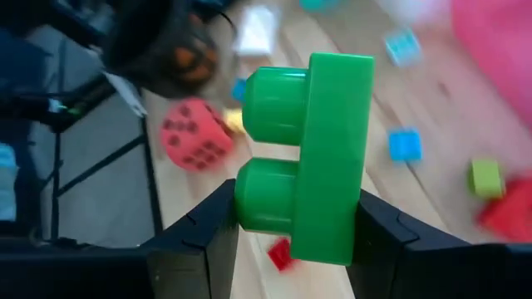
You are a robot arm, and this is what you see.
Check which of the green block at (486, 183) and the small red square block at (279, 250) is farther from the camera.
the small red square block
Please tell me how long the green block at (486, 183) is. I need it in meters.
approximately 0.037 meters
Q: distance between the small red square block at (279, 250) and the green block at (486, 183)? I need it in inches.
approximately 8.7 inches
